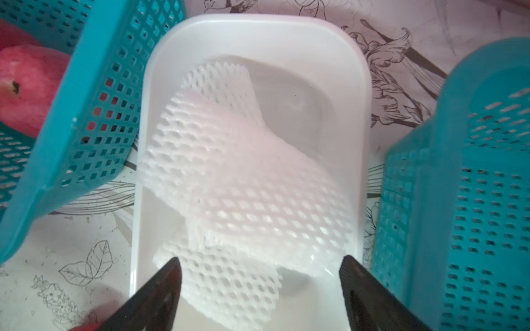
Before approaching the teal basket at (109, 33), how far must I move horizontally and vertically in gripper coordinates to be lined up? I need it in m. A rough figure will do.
Left 0.08 meters and up 0.10 meters
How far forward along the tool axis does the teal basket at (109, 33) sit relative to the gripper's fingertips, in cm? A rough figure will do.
5 centimeters
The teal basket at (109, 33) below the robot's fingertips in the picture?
No
